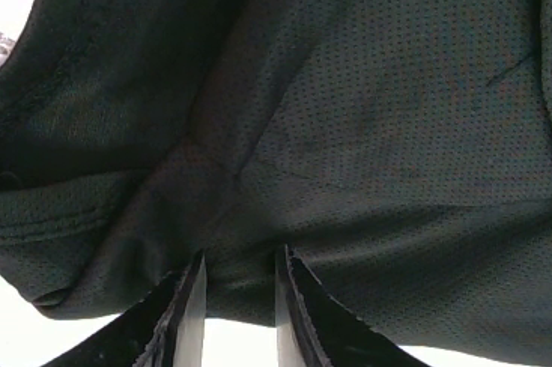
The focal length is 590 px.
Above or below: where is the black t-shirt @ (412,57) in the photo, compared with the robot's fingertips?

above

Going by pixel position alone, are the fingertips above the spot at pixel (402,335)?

yes

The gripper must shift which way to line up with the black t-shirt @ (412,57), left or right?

right

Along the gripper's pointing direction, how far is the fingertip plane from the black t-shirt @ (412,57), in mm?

15

